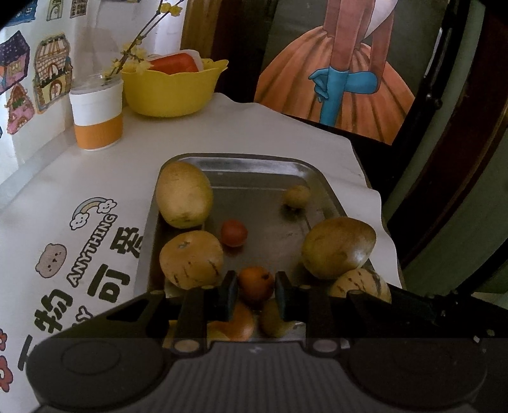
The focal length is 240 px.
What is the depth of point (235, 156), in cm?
29.4
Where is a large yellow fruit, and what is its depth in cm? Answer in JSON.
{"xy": [184, 195], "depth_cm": 18.6}
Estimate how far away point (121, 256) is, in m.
0.180
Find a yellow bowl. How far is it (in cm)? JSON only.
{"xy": [152, 92], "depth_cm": 30.4}
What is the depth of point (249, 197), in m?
0.266
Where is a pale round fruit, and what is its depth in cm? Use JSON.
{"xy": [191, 258], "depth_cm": 15.4}
